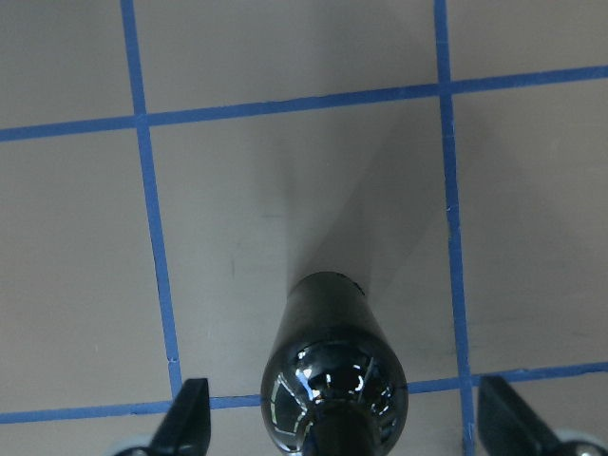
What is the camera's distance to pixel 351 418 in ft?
0.58

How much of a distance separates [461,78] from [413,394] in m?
0.26

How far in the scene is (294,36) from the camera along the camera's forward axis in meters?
0.34

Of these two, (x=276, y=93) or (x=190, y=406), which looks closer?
(x=190, y=406)

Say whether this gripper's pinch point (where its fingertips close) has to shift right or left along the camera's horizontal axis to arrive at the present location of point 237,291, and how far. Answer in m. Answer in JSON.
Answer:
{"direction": "left", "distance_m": 0.071}

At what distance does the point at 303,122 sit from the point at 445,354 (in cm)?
22.3

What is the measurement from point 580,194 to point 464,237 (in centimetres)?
9.8

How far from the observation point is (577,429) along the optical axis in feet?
1.22

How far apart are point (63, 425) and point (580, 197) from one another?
472 mm

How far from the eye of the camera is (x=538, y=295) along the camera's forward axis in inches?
14.12

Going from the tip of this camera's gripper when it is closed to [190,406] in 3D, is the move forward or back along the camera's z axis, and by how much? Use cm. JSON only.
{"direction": "back", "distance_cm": 3.5}

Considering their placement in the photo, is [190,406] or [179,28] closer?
[190,406]

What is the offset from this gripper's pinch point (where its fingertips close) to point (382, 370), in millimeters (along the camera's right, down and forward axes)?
(22, 8, 42)

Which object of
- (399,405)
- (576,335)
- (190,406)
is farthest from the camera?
(576,335)

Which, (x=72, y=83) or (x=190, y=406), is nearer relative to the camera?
(x=190, y=406)

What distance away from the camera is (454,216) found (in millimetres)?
352

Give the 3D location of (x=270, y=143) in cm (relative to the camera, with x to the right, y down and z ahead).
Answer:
(-3.0, -6.6, 34.9)

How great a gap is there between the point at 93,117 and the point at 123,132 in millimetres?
27

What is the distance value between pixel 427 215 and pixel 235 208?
154mm

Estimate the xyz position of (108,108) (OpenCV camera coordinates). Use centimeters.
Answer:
(-15.8, -9.4, 34.8)

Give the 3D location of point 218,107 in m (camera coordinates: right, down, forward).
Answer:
(-0.071, -0.094, 0.346)

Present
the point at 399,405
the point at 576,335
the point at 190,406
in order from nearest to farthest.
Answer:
the point at 190,406 → the point at 399,405 → the point at 576,335

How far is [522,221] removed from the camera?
35.2cm

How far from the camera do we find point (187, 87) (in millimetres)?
345

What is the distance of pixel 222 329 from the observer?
0.37 metres

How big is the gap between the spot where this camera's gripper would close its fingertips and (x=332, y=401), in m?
0.03

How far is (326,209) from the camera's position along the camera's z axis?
0.35 meters
